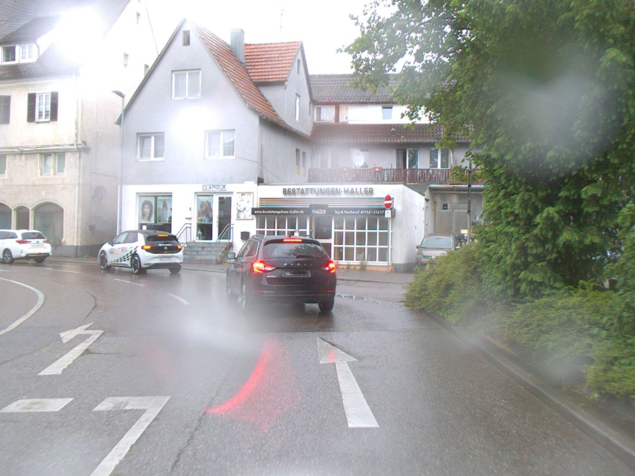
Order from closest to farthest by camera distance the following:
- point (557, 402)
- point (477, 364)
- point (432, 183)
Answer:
point (557, 402)
point (477, 364)
point (432, 183)

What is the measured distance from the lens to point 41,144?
126 feet

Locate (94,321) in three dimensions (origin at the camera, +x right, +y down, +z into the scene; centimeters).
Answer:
(-402, 143, 1289)

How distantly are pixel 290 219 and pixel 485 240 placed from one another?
79.5 feet

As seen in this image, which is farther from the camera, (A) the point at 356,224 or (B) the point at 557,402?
(A) the point at 356,224

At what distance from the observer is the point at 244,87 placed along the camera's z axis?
3564 centimetres

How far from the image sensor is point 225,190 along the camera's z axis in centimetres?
3462

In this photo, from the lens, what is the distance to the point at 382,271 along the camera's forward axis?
30.6 meters

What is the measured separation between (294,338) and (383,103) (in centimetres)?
3437

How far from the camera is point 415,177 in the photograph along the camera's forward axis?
4109 centimetres

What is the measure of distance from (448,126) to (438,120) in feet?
1.31

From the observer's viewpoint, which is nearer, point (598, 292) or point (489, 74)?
point (598, 292)

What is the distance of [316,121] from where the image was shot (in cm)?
4392

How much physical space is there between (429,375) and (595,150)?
307cm

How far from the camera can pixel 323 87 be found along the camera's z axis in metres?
46.3

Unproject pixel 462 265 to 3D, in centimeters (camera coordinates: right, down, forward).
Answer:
(240, 43, 1164)

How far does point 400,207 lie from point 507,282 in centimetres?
2295

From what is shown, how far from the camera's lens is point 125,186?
3650cm

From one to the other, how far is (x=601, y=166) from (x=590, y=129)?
164 centimetres

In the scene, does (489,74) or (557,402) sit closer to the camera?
(557,402)

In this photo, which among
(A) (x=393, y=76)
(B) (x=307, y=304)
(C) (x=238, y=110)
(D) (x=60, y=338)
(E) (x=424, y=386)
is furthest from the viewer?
(C) (x=238, y=110)

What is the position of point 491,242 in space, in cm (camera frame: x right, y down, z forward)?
(237, 6, 959)

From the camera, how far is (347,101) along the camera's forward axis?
142 feet
